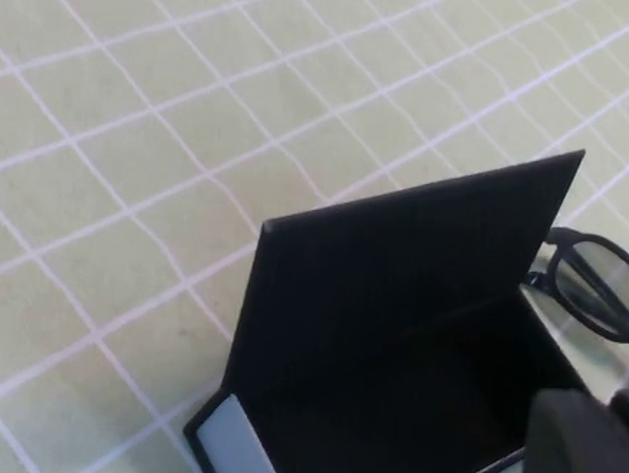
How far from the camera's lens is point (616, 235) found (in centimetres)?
51.7

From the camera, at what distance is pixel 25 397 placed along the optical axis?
28.8 cm

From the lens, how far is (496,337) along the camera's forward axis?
1.252ft

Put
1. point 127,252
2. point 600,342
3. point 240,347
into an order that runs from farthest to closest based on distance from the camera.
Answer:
point 600,342, point 127,252, point 240,347

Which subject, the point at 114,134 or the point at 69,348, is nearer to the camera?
the point at 69,348

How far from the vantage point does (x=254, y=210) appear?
0.389 meters

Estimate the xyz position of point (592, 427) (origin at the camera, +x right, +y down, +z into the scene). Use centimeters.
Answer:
(3.1, 2.2, 10.0)

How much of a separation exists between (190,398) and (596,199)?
1.015 ft

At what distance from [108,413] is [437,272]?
0.439 ft

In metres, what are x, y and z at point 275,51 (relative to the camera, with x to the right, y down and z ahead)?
(-0.021, -0.097, 0.459)

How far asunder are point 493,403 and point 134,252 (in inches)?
6.33

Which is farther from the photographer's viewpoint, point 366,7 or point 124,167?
point 366,7

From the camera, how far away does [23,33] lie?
0.383m

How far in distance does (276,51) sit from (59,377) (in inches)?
9.00

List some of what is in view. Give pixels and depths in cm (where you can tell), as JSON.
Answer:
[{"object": "glasses", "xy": [619, 296]}, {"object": "case", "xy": [387, 375], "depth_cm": 34.8}]

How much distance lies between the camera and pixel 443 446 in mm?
341

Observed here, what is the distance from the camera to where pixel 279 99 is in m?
0.439

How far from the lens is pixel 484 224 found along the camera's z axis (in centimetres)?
33.7
